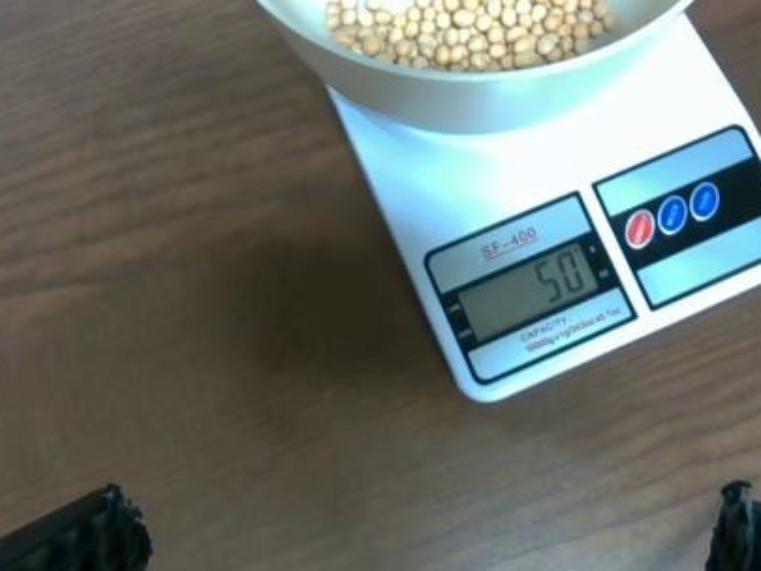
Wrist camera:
Viewed from the camera, which direction does the grey display move if it trades places with the blue MODE button located at (x=703, y=201): right or left? -> right
Relative to the scale located at (x=587, y=224), is the camera's pointing error a leftward one? -> yes
From the camera's viewpoint, should the blue MODE button located at (x=703, y=201) be moved left or right to close the sideways gap to the grey display? -> left
